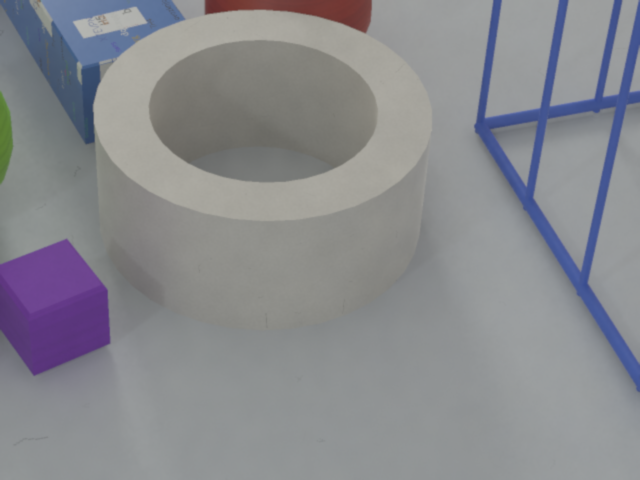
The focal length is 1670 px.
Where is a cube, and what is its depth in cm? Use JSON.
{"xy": [52, 307], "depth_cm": 51.0}
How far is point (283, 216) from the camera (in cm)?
51.3
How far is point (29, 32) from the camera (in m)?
0.639
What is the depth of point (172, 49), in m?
0.574
